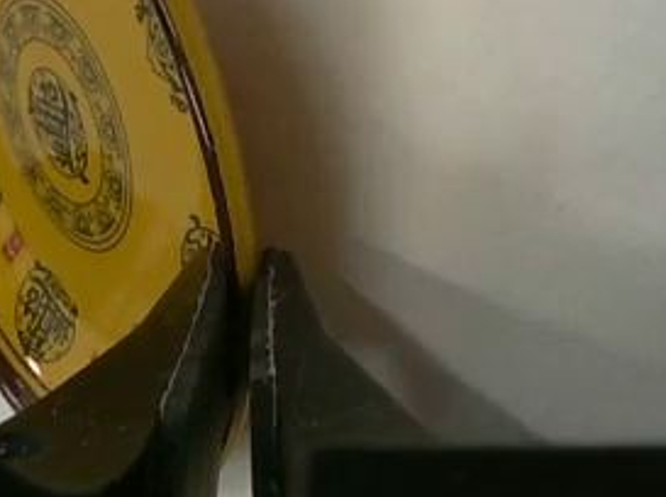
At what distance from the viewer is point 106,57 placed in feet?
0.563

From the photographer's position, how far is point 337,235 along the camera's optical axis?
0.531 ft

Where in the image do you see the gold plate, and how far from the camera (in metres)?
(30, 59), 0.194 metres

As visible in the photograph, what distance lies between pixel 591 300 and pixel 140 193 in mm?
87

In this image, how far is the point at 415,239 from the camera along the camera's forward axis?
149mm

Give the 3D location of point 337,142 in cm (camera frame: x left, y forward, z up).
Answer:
(-0.1, 15.9, 1.8)

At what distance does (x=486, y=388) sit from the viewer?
0.143 meters

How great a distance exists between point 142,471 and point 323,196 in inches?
3.89

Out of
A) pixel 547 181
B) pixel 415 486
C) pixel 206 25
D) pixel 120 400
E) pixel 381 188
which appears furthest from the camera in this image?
pixel 206 25

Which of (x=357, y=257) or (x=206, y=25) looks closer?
(x=357, y=257)

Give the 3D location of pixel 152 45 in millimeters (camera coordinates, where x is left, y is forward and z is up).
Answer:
(31, 159, 35)

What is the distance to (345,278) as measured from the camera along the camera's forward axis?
0.162 meters

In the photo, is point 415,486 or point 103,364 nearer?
point 415,486

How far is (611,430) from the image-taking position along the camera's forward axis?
12.8 centimetres

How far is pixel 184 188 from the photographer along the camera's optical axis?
0.540 ft

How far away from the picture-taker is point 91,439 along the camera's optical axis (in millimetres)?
77

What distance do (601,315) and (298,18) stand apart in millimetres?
72

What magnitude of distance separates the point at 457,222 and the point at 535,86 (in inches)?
0.95
